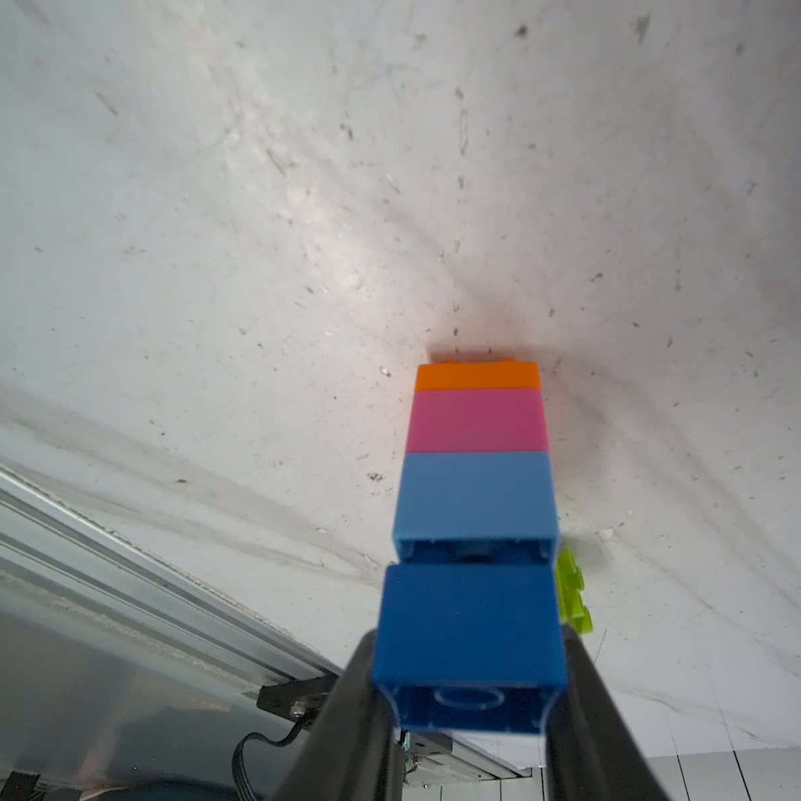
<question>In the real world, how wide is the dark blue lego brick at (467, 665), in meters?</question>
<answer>0.031 meters.</answer>
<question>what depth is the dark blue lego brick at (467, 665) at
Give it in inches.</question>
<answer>2.9 inches.</answer>
